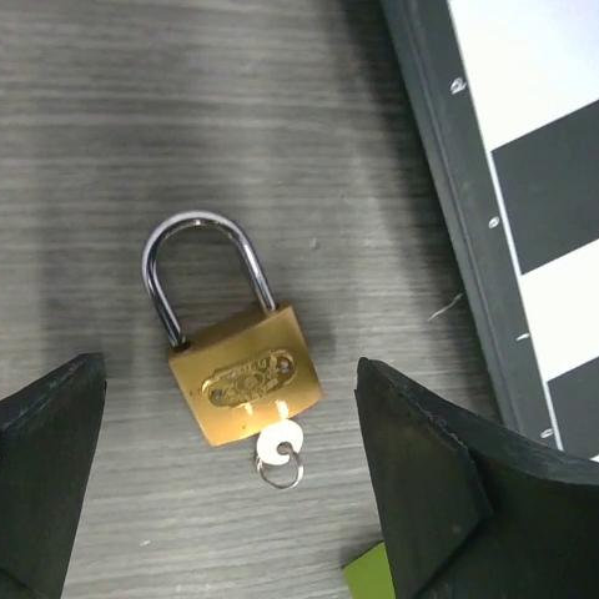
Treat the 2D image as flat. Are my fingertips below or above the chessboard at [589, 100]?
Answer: below
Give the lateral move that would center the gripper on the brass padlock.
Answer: 0.004 m to the right
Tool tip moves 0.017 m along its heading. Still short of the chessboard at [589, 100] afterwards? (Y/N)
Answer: Y
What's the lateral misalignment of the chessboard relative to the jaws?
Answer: 0.090 m to the right
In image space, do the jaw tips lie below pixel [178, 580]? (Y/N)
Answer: N
